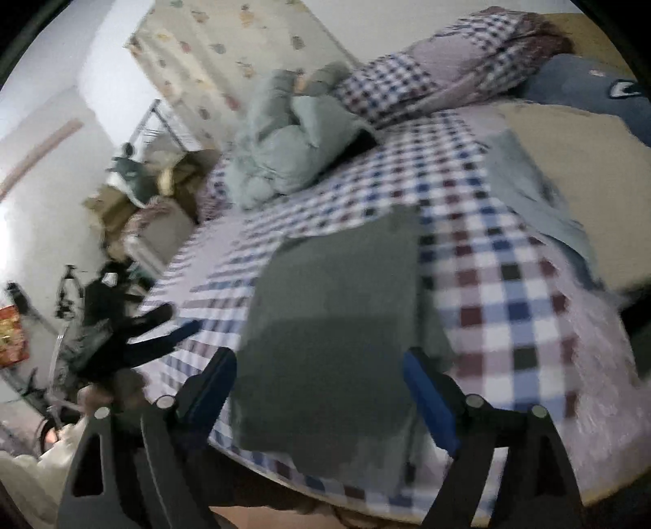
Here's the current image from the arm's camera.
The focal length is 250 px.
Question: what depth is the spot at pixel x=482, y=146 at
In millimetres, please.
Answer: 381

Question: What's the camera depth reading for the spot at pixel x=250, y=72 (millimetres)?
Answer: 1028

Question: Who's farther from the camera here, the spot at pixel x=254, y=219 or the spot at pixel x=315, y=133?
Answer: spot at pixel x=254, y=219

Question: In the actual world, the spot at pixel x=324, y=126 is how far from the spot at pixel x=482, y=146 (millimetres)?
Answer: 392

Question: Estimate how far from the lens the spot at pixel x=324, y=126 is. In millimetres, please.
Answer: 562

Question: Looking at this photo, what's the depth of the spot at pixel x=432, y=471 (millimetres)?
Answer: 138

